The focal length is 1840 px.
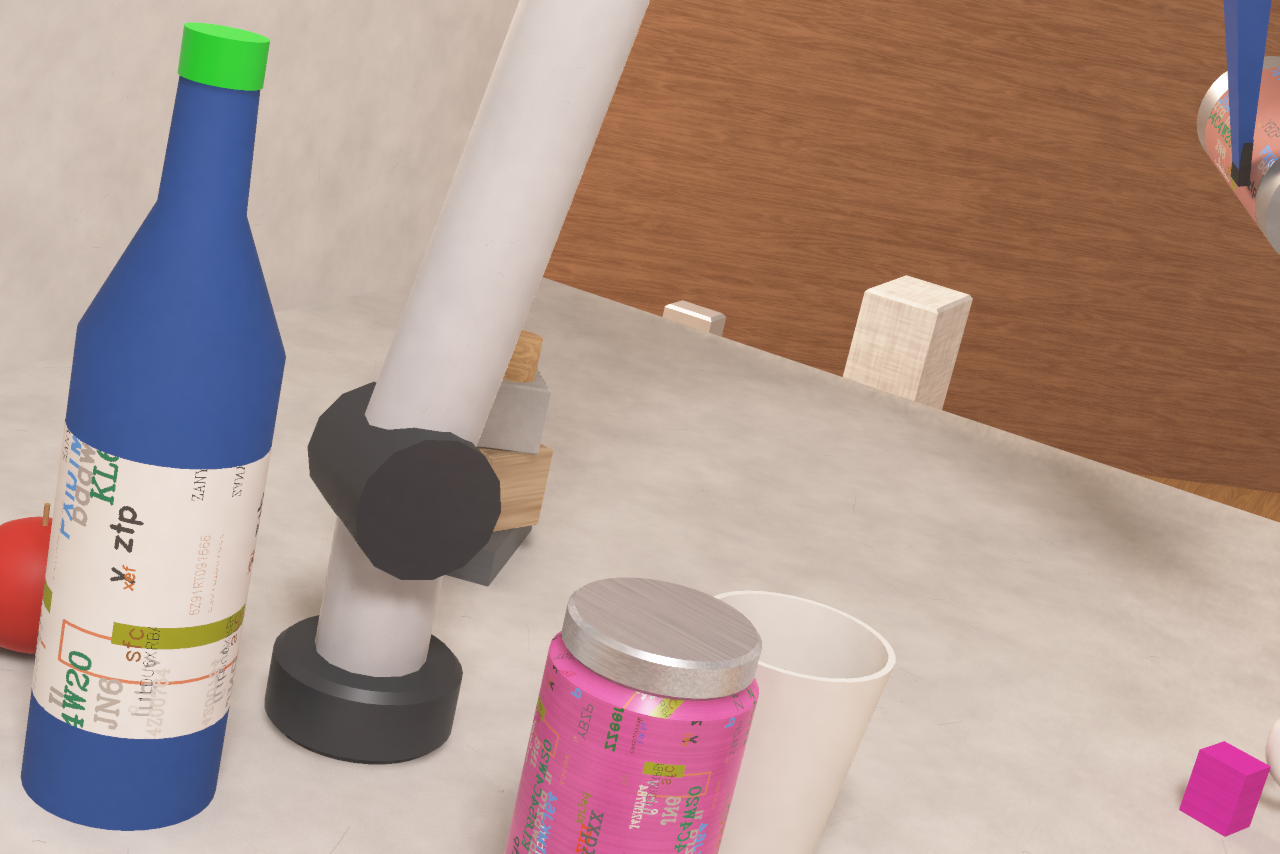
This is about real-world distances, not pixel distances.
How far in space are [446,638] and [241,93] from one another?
1.185 feet

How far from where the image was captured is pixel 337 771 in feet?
2.559

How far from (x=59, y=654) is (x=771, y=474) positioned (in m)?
0.677

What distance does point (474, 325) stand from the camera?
0.752m

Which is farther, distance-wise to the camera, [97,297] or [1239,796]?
[1239,796]

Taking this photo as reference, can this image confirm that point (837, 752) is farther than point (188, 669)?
Yes

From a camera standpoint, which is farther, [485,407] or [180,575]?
[485,407]

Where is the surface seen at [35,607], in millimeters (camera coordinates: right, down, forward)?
(-260, 78, 790)

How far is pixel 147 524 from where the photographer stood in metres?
0.664

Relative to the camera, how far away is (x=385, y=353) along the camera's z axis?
136.5 cm

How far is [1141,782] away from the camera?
94.0 cm

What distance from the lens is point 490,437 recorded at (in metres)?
1.004

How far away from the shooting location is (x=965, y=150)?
13.302ft

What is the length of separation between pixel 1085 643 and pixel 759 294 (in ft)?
9.781

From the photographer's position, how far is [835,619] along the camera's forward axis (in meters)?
0.797

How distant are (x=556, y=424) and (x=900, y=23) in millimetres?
2832

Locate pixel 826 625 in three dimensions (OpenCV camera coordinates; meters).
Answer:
(0.081, 0.086, 0.799)

